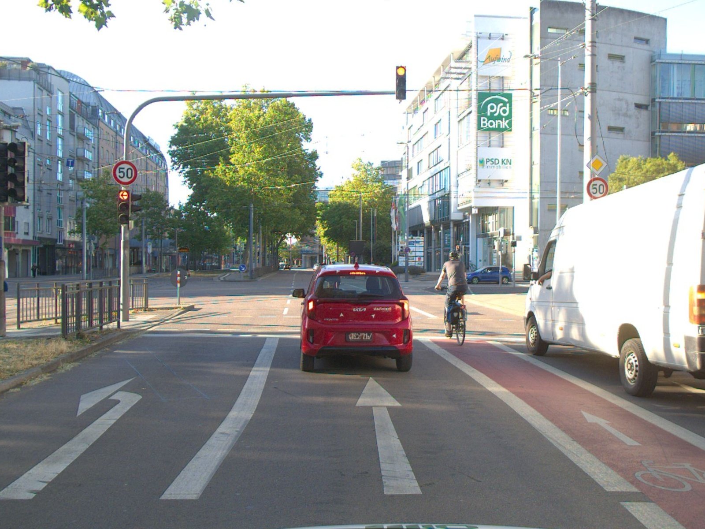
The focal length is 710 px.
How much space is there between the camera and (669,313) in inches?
306

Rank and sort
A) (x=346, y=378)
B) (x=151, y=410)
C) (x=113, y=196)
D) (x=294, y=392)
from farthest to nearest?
(x=113, y=196) > (x=346, y=378) > (x=294, y=392) > (x=151, y=410)

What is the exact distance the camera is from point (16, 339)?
13308 mm

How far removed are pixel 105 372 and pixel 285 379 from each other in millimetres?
2560

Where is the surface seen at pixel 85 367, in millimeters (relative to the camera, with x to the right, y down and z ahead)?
(-3803, 1403, 10343)

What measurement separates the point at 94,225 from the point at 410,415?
219 feet

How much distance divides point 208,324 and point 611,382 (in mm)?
10285

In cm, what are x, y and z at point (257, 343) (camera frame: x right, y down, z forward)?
(-176, 140, 1330)

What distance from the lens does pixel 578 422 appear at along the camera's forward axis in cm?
690

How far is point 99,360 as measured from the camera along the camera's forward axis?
1110 centimetres

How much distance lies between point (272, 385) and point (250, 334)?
6.16 meters

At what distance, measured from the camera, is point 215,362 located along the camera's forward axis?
10982mm

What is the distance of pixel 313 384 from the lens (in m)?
8.97

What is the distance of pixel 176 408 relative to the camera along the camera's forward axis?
7.50 m

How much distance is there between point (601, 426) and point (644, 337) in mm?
2213

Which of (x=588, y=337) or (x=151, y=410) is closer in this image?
(x=151, y=410)

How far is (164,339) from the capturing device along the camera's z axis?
13948mm

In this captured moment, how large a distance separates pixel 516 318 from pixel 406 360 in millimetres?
11270

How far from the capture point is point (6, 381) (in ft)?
28.2

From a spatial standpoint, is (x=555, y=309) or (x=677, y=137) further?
(x=677, y=137)

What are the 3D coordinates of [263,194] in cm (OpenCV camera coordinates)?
(-831, -623, 6687)

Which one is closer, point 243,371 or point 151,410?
point 151,410

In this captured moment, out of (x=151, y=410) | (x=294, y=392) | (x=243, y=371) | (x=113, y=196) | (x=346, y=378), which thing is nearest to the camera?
(x=151, y=410)
